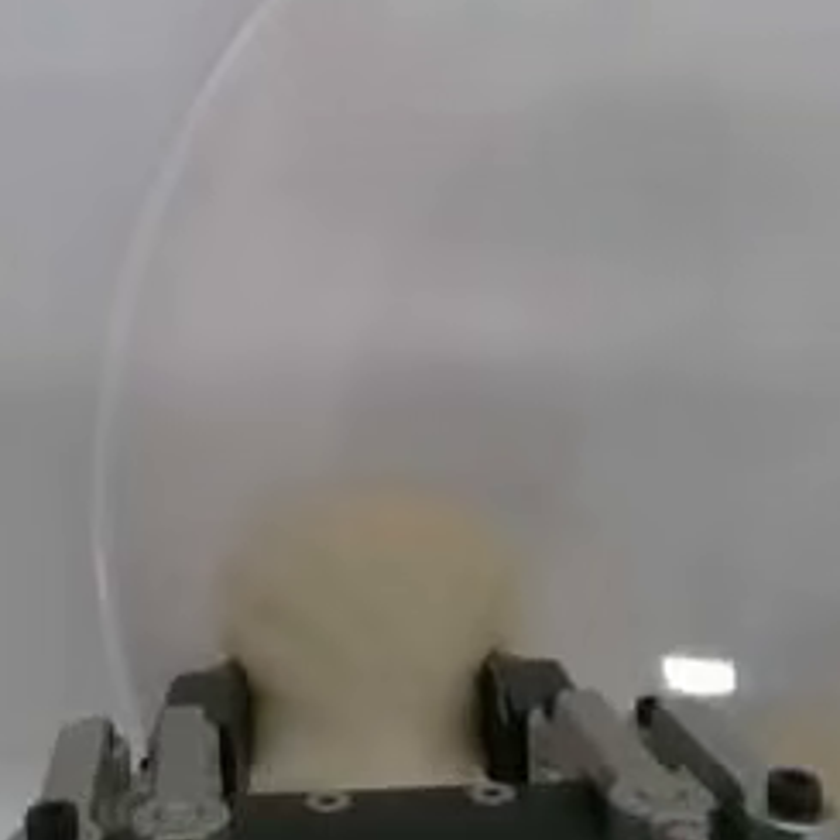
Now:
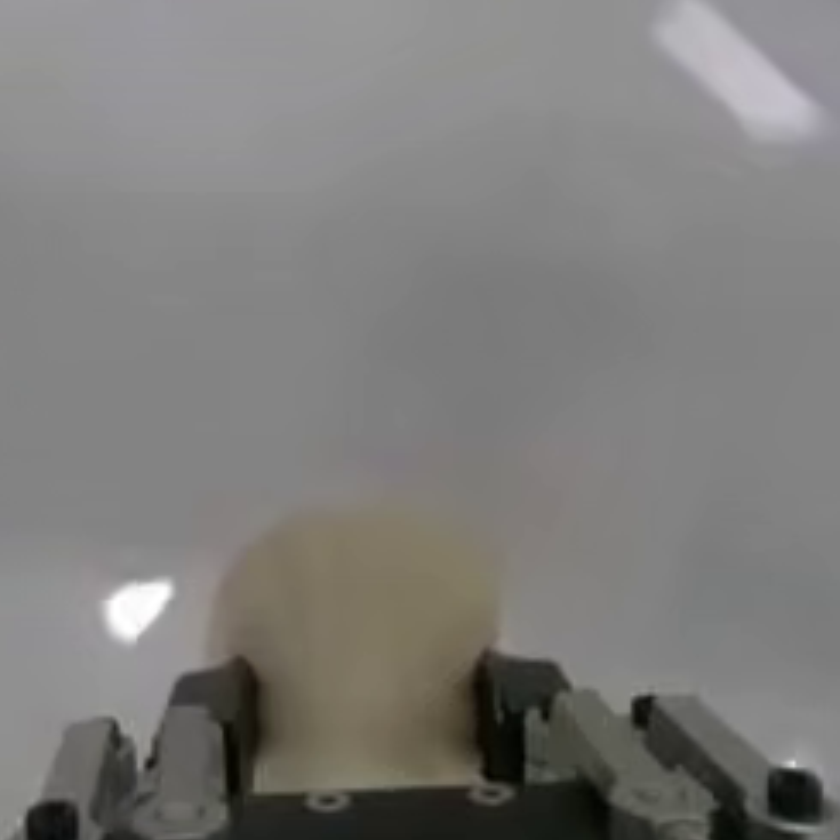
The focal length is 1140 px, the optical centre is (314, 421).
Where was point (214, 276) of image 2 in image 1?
[644, 370]
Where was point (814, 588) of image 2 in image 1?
out of view
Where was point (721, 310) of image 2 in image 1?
out of view
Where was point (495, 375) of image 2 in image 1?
out of view
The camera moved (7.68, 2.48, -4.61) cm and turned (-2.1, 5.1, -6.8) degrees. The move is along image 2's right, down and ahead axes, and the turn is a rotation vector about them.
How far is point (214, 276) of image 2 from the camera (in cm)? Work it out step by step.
Same point in image 1: (644, 370)
Lens distortion: small
Corrected for the turn = (644, 370) rotated by (2.1, -5.1, 6.8) degrees = (543, 362)
Shift in x = 543 - 214 = 329 px
Pixels from centre = 543 - 314 = 229 px
Depth = (focal length · move right - pixels from centre · move ahead) / shift = (1140 · 7.68 - 229 · (-4.61)) / 329 = (8755.2 - (-1055.69)) / 329 = 9810.89 / 329 = 29.8 cm
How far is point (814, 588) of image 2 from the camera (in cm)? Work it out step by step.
Same point in image 1: out of view, so can't triangulate
Depth by eye ≈ 30.2 cm
